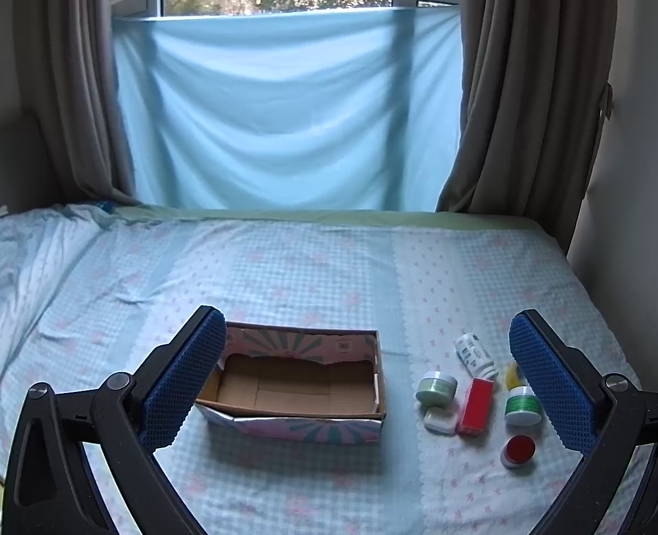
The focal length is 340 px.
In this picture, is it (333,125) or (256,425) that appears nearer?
(256,425)

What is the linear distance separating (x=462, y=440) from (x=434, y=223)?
704mm

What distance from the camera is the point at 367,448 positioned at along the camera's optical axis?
0.565 meters

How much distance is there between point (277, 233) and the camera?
1.038 meters

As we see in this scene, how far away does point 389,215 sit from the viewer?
1101 millimetres

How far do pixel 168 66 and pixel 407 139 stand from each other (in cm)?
91.8

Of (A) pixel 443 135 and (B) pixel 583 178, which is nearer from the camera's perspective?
(B) pixel 583 178

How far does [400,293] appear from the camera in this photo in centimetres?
85.1

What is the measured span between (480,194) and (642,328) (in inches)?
25.83

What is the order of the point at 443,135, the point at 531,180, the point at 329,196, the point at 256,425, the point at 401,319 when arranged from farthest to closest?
the point at 329,196 > the point at 443,135 > the point at 531,180 > the point at 401,319 > the point at 256,425

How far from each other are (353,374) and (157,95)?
3.801 feet

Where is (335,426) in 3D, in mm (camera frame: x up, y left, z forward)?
(-258, -5, 508)

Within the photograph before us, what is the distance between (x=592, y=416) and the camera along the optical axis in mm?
62

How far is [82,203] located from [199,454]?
1131 millimetres

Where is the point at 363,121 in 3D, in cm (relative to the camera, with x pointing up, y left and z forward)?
(48.5, -10.9, 105.7)

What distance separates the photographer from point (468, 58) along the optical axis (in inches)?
27.97

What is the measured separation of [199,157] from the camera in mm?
1191

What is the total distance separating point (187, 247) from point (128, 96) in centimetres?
67.4

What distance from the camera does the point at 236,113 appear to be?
1077mm

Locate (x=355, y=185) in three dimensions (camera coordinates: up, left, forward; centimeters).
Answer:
(29.7, -9.5, 121.1)

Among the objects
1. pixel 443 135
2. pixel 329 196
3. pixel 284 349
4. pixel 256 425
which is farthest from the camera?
pixel 329 196

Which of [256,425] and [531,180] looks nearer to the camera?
[256,425]

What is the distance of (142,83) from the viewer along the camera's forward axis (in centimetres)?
101.2
